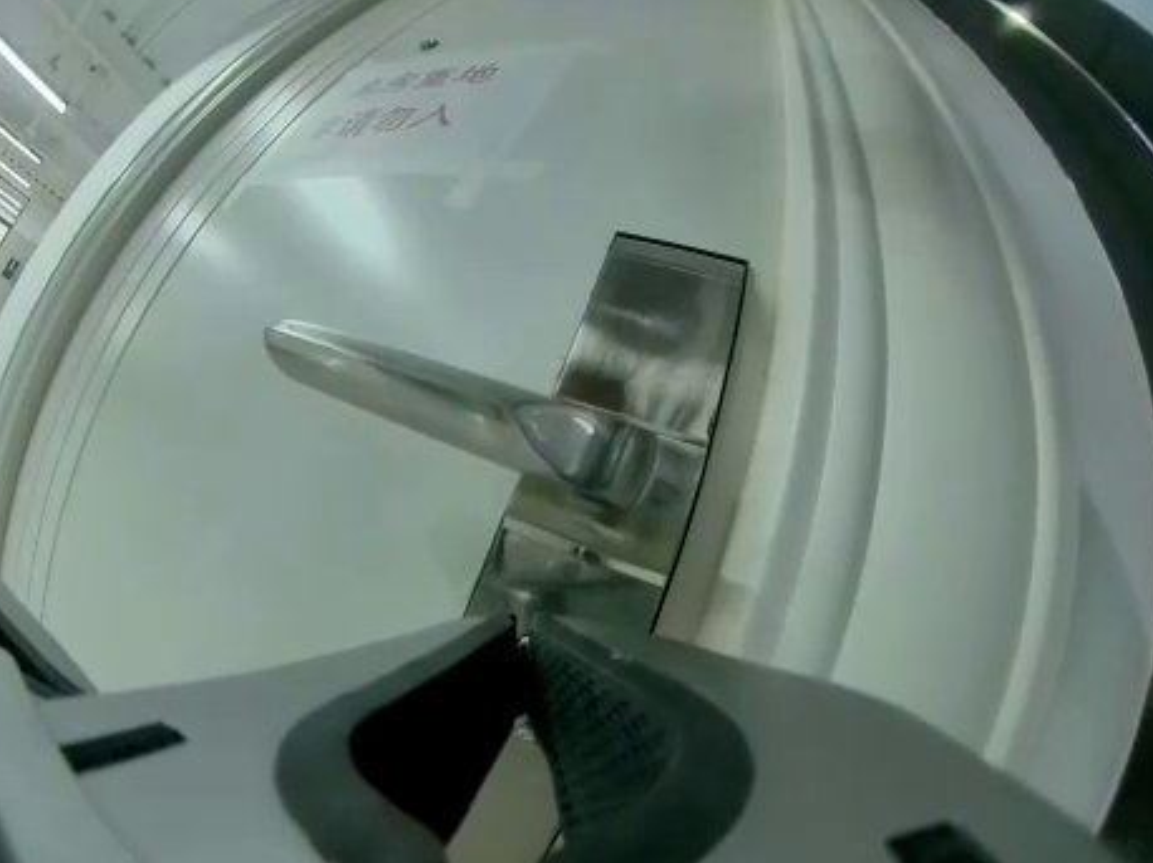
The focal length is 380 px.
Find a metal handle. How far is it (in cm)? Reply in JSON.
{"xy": [605, 456], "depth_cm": 9.2}
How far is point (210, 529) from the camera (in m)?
0.18
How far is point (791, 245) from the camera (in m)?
0.15
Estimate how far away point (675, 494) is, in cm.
13.4
